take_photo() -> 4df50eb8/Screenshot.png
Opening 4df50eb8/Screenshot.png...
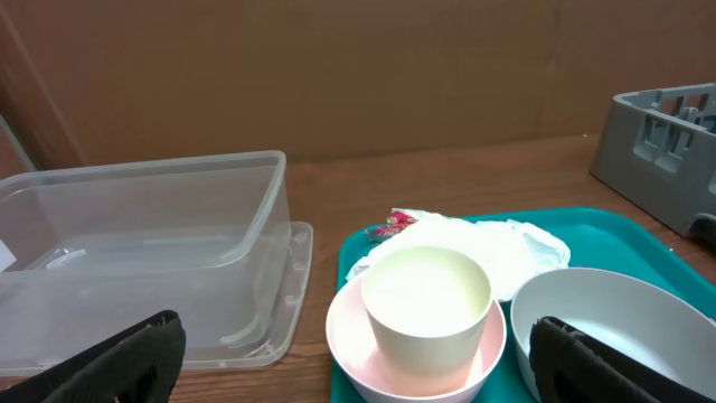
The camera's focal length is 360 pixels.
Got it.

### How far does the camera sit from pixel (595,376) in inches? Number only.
2.8

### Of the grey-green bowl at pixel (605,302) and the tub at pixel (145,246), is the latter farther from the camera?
Yes.

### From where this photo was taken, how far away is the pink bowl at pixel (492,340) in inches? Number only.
8.9

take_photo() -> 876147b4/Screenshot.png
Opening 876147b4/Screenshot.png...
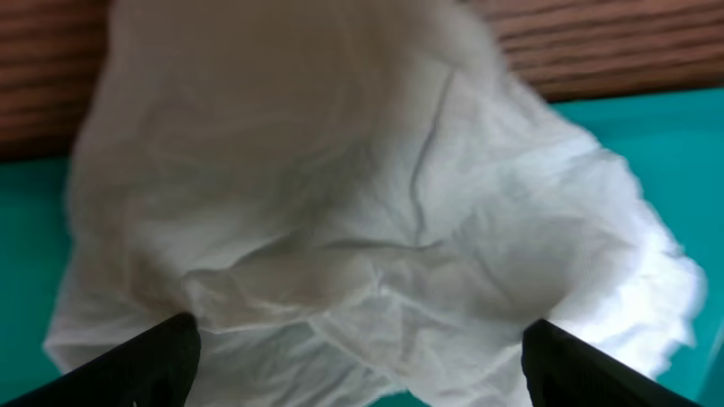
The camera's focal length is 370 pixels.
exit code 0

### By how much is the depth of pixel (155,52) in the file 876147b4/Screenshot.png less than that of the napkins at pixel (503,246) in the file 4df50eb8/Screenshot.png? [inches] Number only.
10.3

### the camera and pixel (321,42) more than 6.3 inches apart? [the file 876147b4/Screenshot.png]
No.

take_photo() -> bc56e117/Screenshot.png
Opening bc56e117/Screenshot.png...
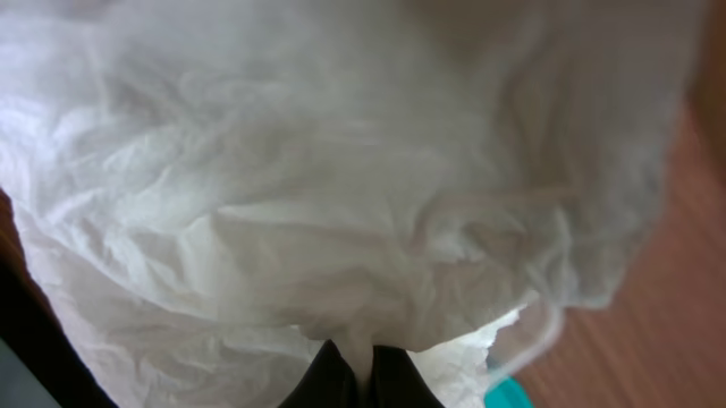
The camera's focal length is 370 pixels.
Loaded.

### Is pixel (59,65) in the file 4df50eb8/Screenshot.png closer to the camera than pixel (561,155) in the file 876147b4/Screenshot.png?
No.

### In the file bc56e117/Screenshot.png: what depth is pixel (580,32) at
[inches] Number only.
11.3

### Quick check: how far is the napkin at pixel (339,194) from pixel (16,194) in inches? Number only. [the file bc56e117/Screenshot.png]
7.7

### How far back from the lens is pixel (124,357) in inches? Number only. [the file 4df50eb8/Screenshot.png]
2.8

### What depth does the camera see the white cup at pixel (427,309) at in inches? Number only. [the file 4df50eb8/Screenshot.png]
8.8

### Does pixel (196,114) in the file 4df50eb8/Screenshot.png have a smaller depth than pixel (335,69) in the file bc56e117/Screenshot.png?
No.

